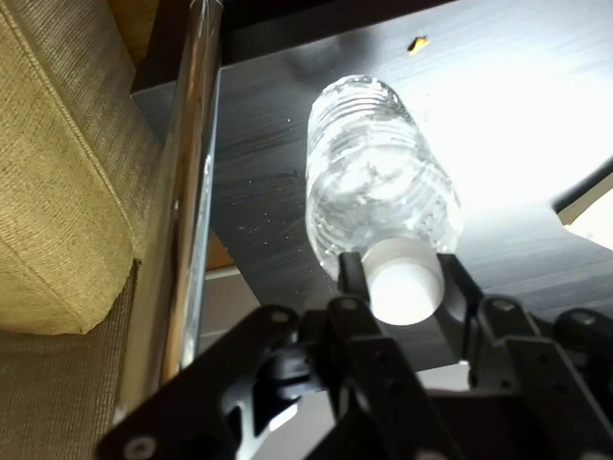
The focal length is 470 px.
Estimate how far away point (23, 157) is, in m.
0.39
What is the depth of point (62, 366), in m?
0.52
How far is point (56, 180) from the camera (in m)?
0.42
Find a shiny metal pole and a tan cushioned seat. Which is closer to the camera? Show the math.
Shiny metal pole: at (164, 320), depth ≈ 16.8 cm
Tan cushioned seat: at (28, 145), depth ≈ 39.0 cm
Comparison: 16.8 < 39.0
Closer: shiny metal pole
